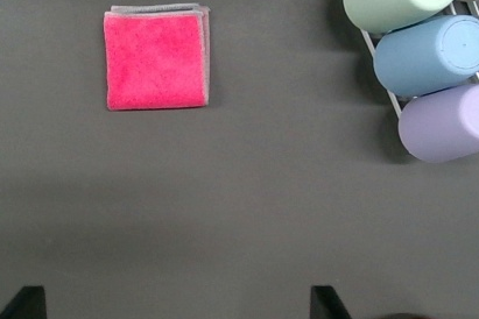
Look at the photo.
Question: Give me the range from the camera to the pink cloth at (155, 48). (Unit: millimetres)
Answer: Somewhere near 525 millimetres.

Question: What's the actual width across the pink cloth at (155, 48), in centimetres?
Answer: Something like 11.8 centimetres.

